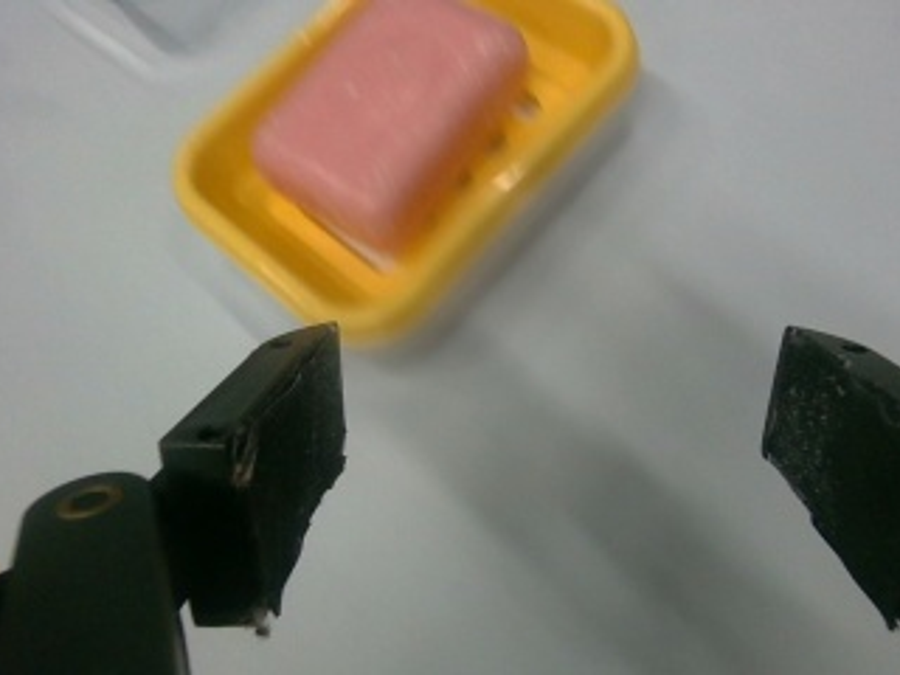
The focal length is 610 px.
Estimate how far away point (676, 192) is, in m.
0.20
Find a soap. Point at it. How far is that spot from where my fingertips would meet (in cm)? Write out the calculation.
Where the fingertips would meet: pixel (542, 372), depth: about 11.2 cm
Soap: pixel (389, 119), depth: about 16.8 cm
Ahead = object depth - fingertip depth = 16.8 - 11.2 = 5.6 cm
Right of the fingertips: about -3.8 cm
Down from the fingertips: about -6.6 cm
Straight-line distance = sqrt(ahead^2 + right^2 + down^2) = sqrt(5.6^2 + (-3.8)^2 + (-6.6)^2) = 9.5 cm
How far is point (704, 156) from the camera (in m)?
0.20
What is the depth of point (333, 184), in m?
0.17
